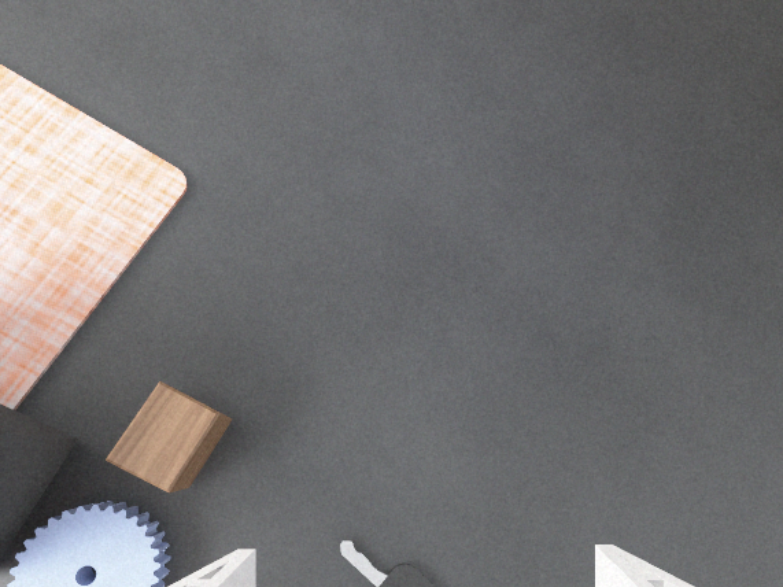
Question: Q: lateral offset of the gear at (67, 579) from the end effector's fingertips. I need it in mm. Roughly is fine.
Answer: Left by 132 millimetres

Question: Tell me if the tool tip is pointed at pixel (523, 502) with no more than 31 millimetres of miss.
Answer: No

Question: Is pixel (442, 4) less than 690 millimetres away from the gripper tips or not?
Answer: Yes

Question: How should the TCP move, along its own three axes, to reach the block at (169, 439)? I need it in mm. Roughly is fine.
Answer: Left by 94 millimetres, up by 25 millimetres and forward by 57 millimetres

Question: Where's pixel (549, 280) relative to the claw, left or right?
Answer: Right

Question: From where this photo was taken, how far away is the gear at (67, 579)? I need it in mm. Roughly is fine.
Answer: About 204 millimetres

